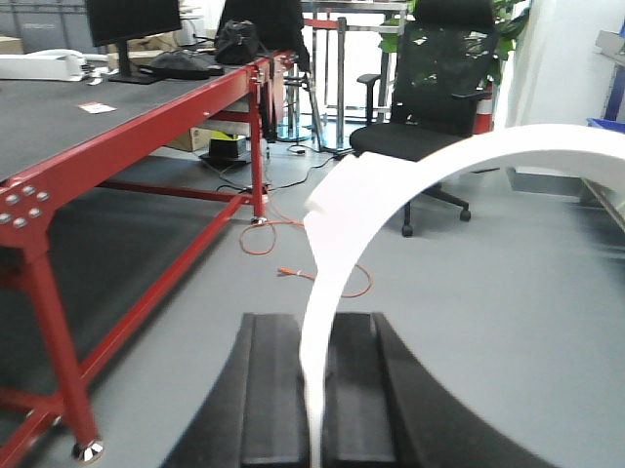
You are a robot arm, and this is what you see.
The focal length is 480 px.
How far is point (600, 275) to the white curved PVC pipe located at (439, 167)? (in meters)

2.279 meters

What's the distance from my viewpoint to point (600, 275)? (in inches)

80.1 inches

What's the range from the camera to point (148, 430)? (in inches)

54.2 inches

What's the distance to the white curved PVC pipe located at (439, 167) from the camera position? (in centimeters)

9.9 centimeters

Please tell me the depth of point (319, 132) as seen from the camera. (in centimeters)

332.2 centimeters

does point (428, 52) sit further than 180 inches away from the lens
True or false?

false

